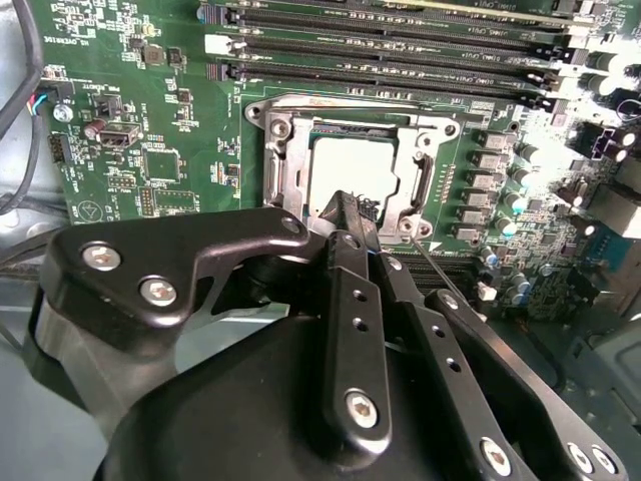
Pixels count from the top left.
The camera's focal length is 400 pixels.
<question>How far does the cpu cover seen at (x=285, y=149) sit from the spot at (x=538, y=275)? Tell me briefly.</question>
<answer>About 6.7 inches apart.</answer>
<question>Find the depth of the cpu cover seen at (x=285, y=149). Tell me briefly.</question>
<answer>The depth is 7.5 inches.</answer>
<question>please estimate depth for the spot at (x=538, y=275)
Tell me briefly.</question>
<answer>9.5 inches or so.</answer>
